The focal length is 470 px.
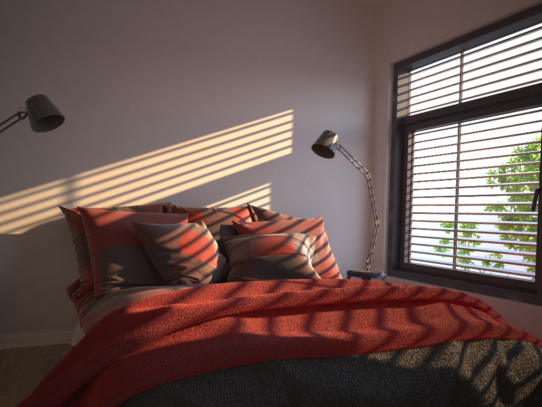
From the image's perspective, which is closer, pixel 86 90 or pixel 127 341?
pixel 127 341

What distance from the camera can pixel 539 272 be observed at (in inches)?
118

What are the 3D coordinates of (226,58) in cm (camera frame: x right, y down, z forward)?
(-36, -117, 388)

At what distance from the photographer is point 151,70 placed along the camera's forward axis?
3616 mm

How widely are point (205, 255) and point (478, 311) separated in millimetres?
1566

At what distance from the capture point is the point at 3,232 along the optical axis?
3.18 metres

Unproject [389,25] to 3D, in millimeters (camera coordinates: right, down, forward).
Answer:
(1080, -1609, 4380)

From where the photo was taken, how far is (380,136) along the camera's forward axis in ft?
14.6

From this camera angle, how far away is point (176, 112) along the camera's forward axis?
145 inches

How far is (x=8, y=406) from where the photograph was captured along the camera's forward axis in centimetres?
222

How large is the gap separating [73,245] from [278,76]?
84.4 inches

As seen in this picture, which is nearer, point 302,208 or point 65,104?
point 65,104

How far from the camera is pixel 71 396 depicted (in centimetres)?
157

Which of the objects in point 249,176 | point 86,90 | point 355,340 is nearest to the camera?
point 355,340

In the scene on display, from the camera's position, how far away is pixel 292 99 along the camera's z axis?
163 inches

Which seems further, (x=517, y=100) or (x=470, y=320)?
(x=517, y=100)

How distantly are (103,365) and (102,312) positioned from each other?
0.92m

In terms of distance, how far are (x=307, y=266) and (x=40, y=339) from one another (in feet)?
6.38

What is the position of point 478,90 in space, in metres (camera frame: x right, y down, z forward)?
(1.59, -0.86, 3.66)

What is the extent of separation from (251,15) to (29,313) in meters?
2.86

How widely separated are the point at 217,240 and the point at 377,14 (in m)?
2.73

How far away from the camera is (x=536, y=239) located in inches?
123

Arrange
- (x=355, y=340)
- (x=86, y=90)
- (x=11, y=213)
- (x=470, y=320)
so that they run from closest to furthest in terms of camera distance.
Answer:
(x=355, y=340) → (x=470, y=320) → (x=11, y=213) → (x=86, y=90)
